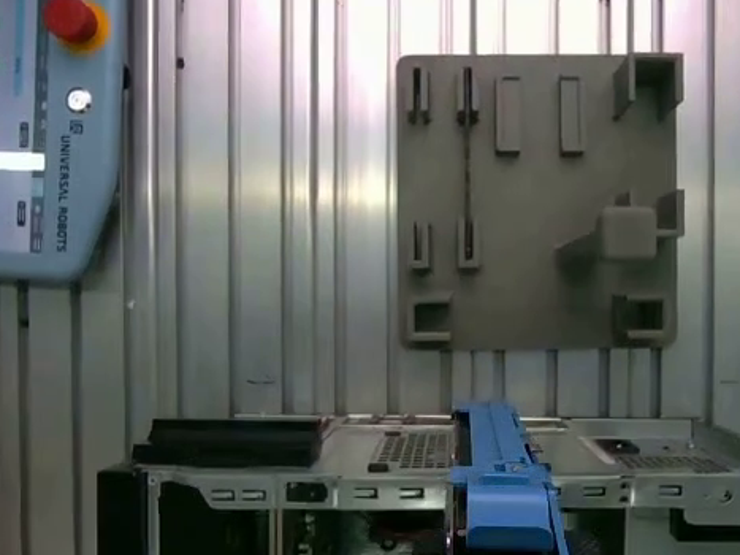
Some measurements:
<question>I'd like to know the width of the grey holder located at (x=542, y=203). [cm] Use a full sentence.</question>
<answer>Width-wise, the grey holder located at (x=542, y=203) comes in at 20.3 centimetres.</answer>
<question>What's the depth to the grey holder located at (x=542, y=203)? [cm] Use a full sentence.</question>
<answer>The grey holder located at (x=542, y=203) is at a depth of 46.7 centimetres.</answer>
